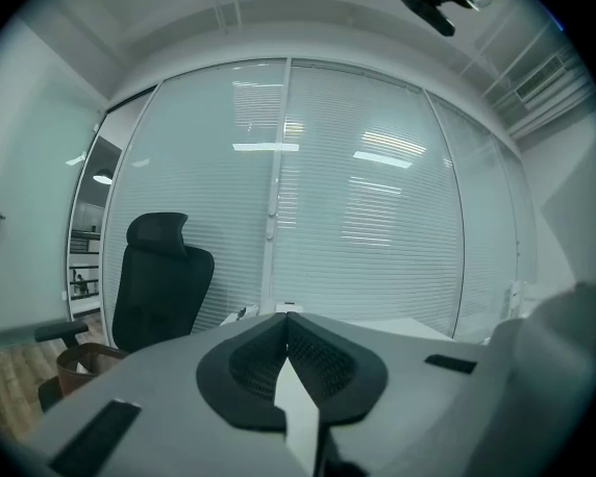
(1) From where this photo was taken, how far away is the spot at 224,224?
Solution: The spot at 224,224 sits about 644 mm away.
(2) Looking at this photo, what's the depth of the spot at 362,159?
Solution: Somewhere near 721 mm.
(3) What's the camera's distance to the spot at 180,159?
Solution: That's 663 mm.
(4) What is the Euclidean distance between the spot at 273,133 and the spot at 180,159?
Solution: Somewhere around 516 mm.
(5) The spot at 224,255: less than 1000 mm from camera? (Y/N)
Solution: Y
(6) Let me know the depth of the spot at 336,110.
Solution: 751 mm.
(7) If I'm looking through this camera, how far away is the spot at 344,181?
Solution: The depth is 701 mm.
